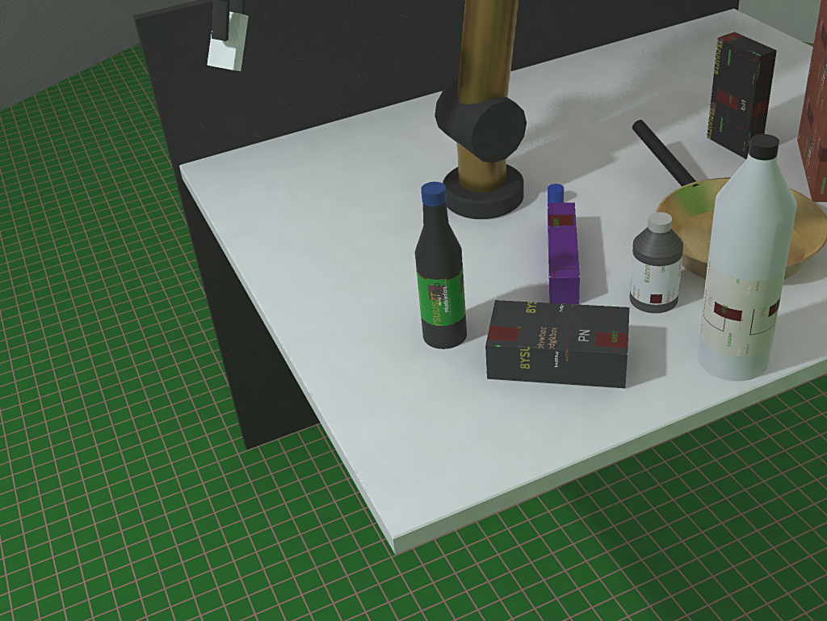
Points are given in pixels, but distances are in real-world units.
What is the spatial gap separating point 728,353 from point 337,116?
93.5 centimetres

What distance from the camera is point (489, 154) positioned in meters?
1.52

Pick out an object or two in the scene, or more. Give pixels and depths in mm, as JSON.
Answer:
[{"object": "bottle", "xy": [746, 266], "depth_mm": 1150}, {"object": "cylinder", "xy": [556, 193], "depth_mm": 1590}]

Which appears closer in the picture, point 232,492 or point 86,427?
point 232,492

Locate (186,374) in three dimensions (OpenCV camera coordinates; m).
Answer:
(-0.553, 0.156, 2.463)

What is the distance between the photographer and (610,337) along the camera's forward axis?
125.2 cm

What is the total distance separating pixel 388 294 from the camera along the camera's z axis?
4.769ft

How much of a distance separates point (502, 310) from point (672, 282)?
234mm

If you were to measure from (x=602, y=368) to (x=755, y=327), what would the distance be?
0.609 feet

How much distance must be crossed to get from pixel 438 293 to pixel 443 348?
0.301 feet

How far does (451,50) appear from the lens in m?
1.91

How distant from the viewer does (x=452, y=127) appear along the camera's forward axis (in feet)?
5.02

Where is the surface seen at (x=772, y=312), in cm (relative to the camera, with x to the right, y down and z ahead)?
(42.5, 0.2, 120.0)

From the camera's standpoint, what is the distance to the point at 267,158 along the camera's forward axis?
1.80 metres

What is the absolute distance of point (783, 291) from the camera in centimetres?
138.7

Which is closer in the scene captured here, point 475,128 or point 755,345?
point 755,345

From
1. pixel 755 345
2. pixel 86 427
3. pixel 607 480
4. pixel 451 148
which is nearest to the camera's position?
pixel 755 345

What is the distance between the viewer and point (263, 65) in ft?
5.81
